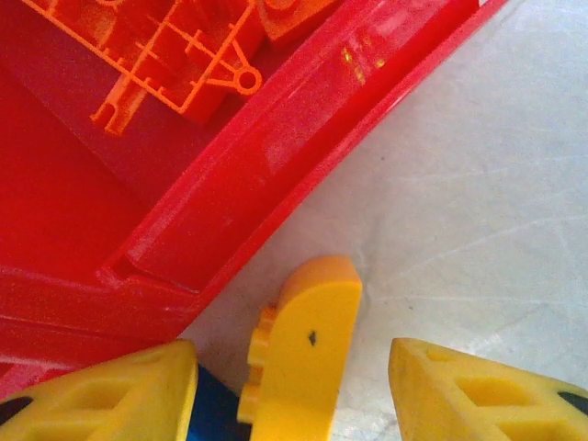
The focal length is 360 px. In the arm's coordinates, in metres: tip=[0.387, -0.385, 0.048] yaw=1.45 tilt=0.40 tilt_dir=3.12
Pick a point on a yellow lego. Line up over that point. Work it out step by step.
Yellow lego: pixel (300, 339)
Spot straight below the gripper: (291, 358)
Offset right in the image ≈ 0.002 m
Offset up in the image ≈ 0.007 m
Image right, in the arm's axes = (cos(yaw), sin(yaw)) = (cos(1.45), sin(1.45)) = (0.121, 0.993)
Image up, in the arm's axes = (-sin(yaw), cos(yaw)) = (-0.993, 0.121)
Move = offset right * image right + offset up * image up = 0.002 * (0.121, 0.993) + 0.007 * (-0.993, 0.121) = (-0.007, 0.003) m
Target = tip + move = (0.387, -0.385) + (-0.007, 0.003) = (0.380, -0.382) m
Distance to move = sqrt((-0.007)^2 + 0.003^2) = 0.008 m
Lined up before moving (within 0.02 m)? 0.008 < 0.02, so yes
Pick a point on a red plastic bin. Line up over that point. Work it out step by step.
Red plastic bin: pixel (172, 220)
Spot straight below the gripper: (291, 358)
Offset right in the image ≈ -0.020 m
Offset up in the image ≈ 0.037 m
Image right, in the arm's axes = (cos(yaw), sin(yaw)) = (cos(1.45), sin(1.45)) = (0.121, 0.993)
Image up, in the arm's axes = (-sin(yaw), cos(yaw)) = (-0.993, 0.121)
Move = offset right * image right + offset up * image up = -0.020 * (0.121, 0.993) + 0.037 * (-0.993, 0.121) = (-0.039, -0.015) m
Target = tip + move = (0.387, -0.385) + (-0.039, -0.015) = (0.348, -0.400) m
Distance to move = sqrt((-0.039)^2 + (-0.015)^2) = 0.042 m
Lined up before moving (within 0.02 m)? 0.042 >= 0.02, so no
